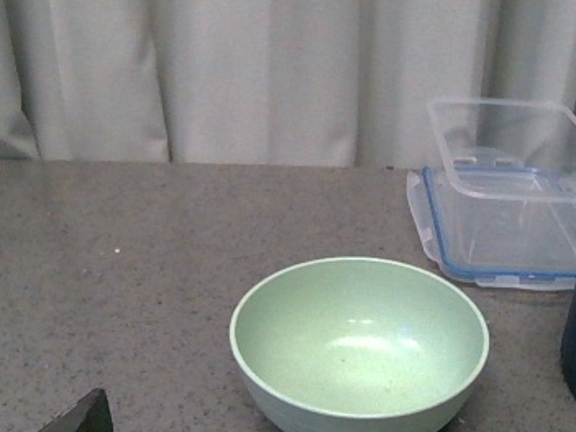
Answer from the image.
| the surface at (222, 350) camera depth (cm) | 42.2 |
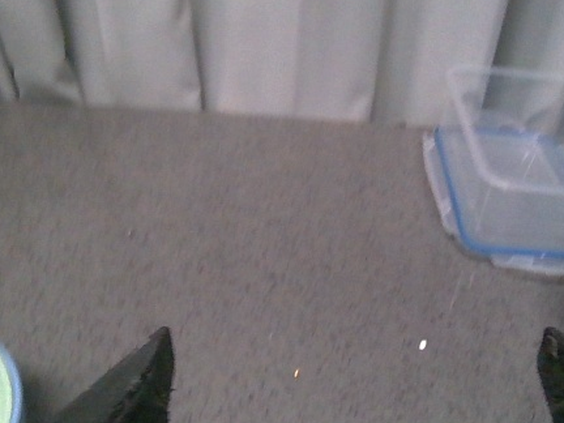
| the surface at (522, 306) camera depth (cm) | 37.9 |
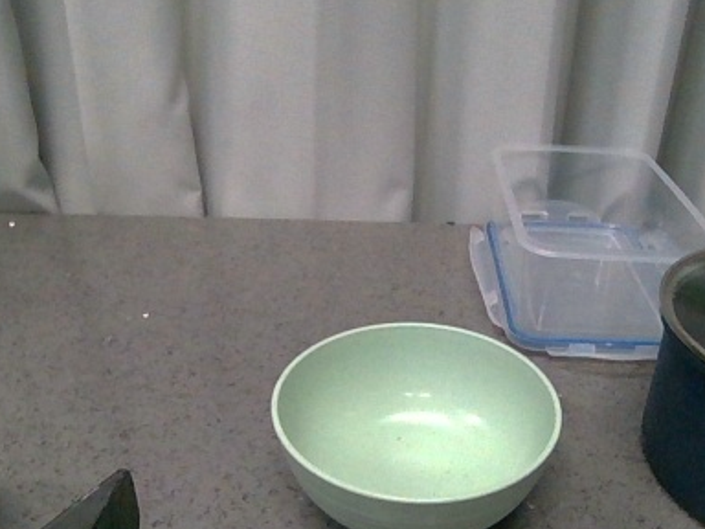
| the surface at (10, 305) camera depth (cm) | 55.5 |
